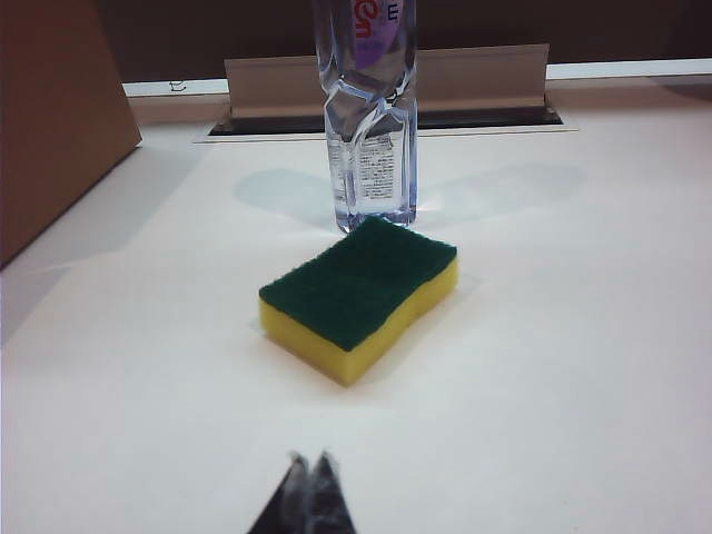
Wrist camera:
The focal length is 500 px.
**In the real world, how wide is the sponge at (358, 294)?
(1) 38 mm
(2) 70 mm
(3) 21 mm**
2

**What's the z-distance of the sponge at (358, 294) from the camera?
(1) 466 mm
(2) 282 mm**
2

**Measure longest side of the sponge at (358, 294).
(1) 108 mm
(2) 50 mm
(3) 231 mm
(4) 496 mm**
1

